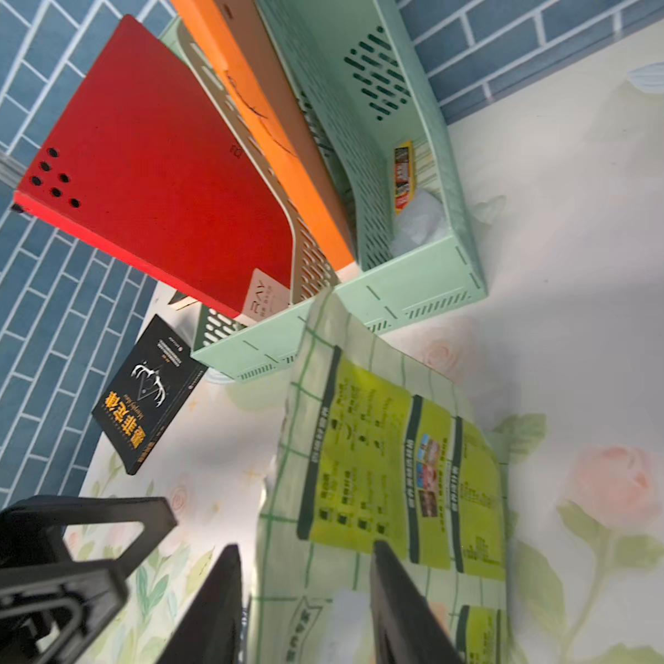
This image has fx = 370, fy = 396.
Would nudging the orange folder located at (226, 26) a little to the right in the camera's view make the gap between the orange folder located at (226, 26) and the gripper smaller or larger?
smaller
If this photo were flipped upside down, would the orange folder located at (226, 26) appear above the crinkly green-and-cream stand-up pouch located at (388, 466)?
no
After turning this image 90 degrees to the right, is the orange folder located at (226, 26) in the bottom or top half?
top
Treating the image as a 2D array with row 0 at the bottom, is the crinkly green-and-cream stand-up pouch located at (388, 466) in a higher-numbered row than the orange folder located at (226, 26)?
no
